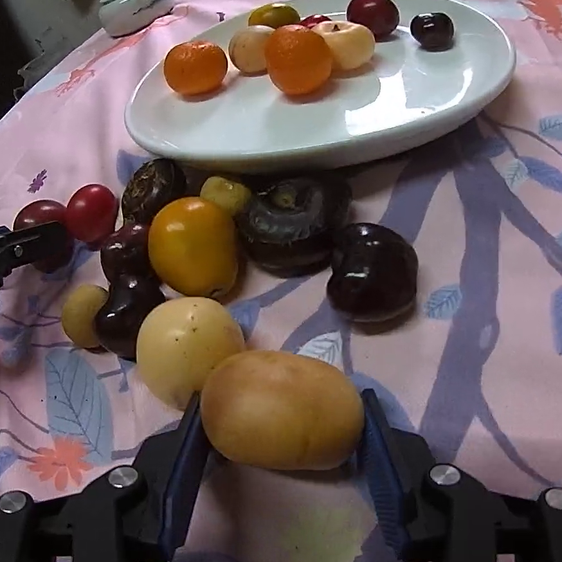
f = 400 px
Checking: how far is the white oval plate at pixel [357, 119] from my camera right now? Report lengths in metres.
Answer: 0.199 metres
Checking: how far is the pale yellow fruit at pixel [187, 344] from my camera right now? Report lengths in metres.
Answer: 0.119 metres
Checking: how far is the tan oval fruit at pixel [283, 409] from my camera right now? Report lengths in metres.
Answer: 0.094 metres
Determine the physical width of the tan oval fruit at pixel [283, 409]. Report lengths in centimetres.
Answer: 4.3 centimetres
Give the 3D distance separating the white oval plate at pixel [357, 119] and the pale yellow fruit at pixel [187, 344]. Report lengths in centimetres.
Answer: 15.5 centimetres
